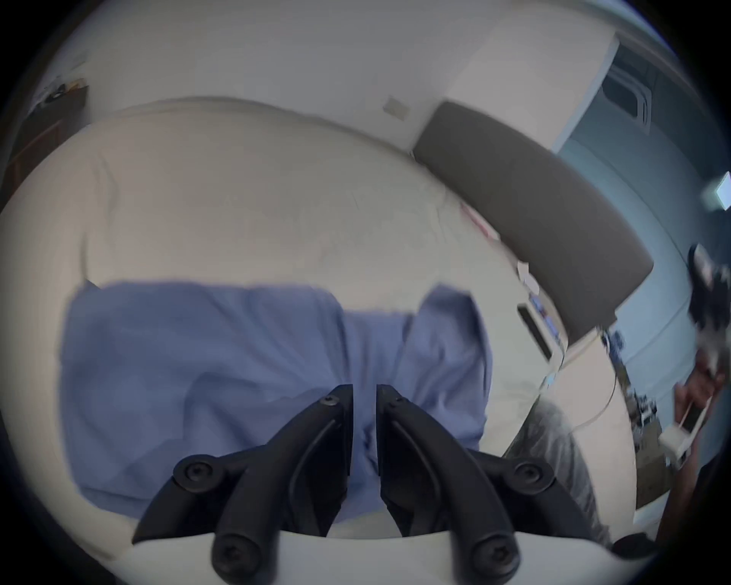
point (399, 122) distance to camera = 44.1 inches
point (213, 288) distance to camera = 6.5 inches
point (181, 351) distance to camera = 4.8 inches
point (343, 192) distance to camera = 15.5 inches
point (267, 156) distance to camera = 14.6 inches
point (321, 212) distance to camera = 12.5 inches
